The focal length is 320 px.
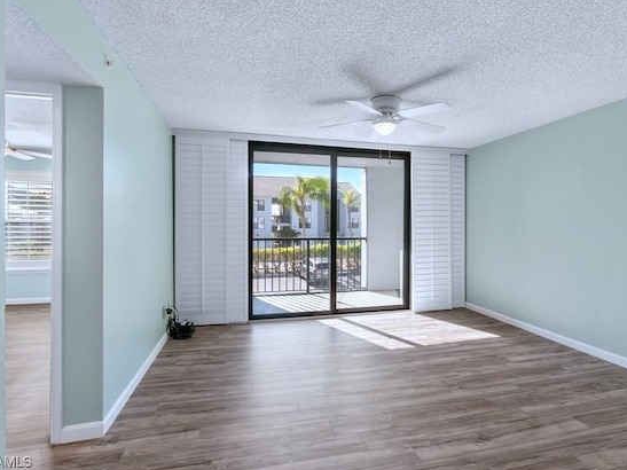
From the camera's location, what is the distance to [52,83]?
6.19ft

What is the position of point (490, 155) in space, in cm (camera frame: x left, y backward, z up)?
(-249, -451, 112)

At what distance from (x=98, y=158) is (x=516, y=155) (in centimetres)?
445

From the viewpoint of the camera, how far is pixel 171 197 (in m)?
3.96

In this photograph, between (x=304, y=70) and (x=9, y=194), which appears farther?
(x=9, y=194)

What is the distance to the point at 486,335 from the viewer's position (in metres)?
3.80

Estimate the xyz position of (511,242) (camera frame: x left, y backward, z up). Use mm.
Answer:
(-2584, -4172, -95)

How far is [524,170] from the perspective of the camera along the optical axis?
3956 mm

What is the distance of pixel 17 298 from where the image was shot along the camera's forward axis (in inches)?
207

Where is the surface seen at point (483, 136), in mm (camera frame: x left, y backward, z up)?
(-2238, -4217, 1292)

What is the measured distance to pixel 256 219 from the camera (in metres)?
4.68

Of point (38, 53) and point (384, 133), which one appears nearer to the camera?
point (38, 53)

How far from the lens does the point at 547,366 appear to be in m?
2.97

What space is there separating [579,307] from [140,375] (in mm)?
4273

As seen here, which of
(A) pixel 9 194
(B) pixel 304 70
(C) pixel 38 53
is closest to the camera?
(C) pixel 38 53

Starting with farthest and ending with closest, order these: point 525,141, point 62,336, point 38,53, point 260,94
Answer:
1. point 525,141
2. point 260,94
3. point 62,336
4. point 38,53

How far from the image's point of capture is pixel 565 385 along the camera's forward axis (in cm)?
261

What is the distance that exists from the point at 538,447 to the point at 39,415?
3.19m

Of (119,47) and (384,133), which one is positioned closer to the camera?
(119,47)

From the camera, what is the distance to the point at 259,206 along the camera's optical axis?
4779 millimetres

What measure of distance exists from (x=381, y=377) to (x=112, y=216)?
2.40 meters

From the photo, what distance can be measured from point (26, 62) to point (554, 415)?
379 cm

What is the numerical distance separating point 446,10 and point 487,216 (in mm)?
3478
